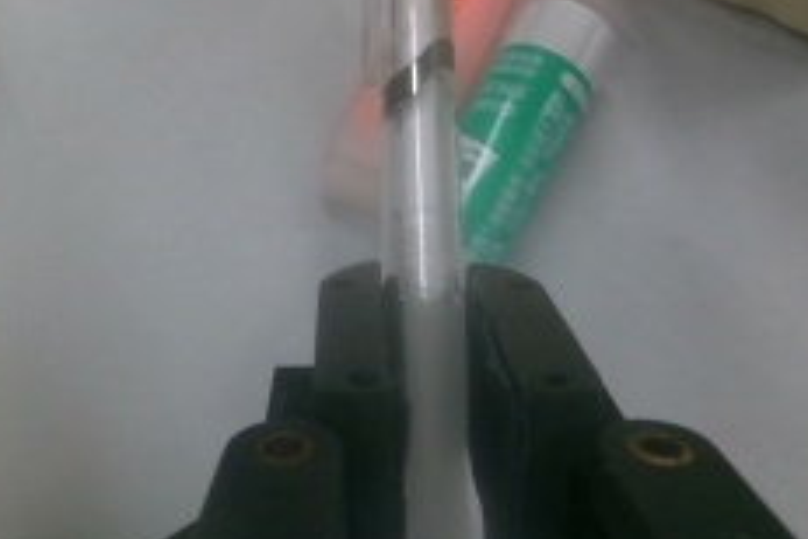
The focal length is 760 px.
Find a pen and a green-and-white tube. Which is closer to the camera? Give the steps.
Pen: at (414, 141), depth ≈ 8.9 cm
Green-and-white tube: at (529, 106), depth ≈ 16.6 cm
Comparison: 8.9 < 16.6
Closer to the camera: pen
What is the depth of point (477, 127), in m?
0.17
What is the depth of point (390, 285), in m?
0.09
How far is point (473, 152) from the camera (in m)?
0.16
